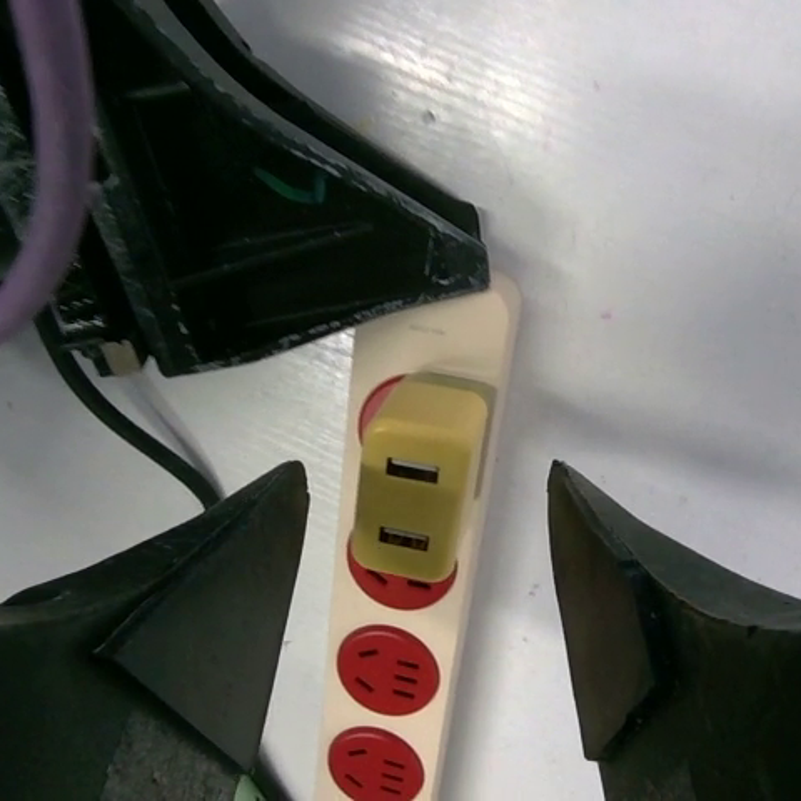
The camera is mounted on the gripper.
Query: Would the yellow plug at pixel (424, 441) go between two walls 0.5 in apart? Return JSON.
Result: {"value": false}
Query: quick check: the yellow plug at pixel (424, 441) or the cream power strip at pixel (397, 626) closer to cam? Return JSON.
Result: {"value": "yellow plug"}
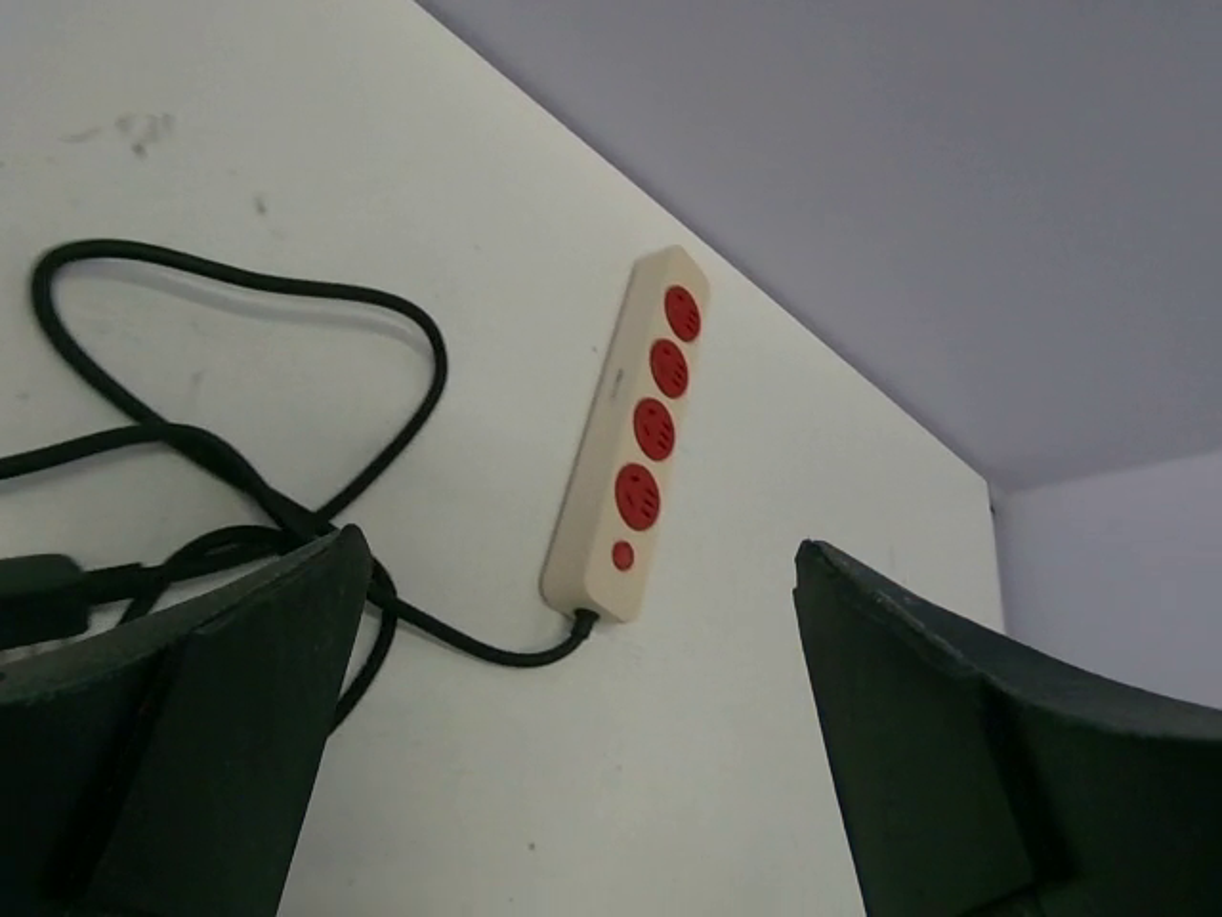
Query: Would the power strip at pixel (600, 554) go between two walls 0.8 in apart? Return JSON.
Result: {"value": false}
